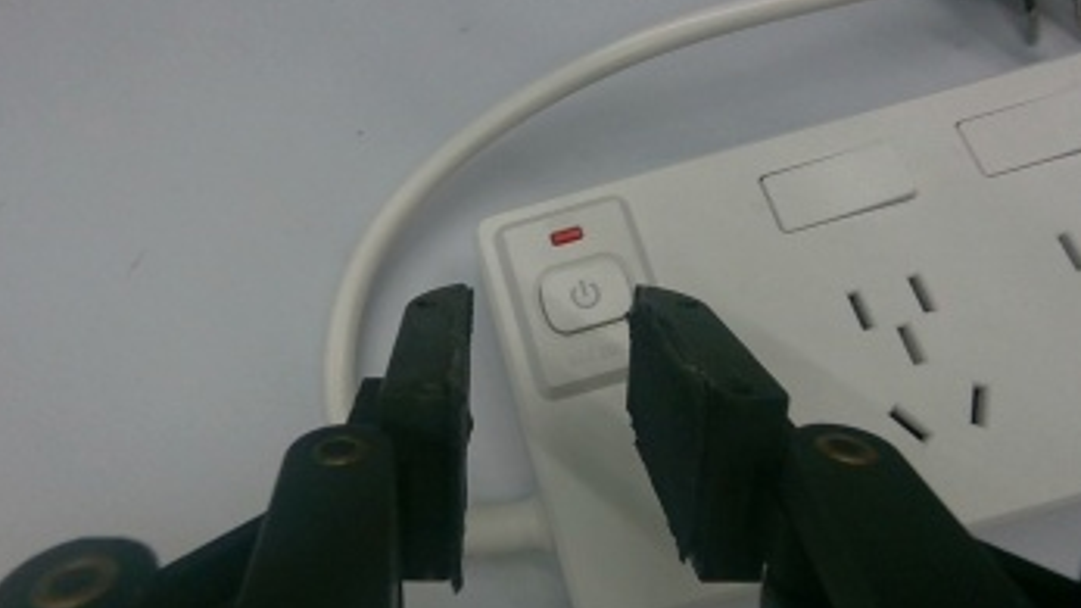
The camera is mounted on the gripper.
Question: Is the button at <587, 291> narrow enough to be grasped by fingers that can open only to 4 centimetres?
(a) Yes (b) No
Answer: (a)

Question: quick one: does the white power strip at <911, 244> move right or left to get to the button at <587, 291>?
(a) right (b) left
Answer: (b)

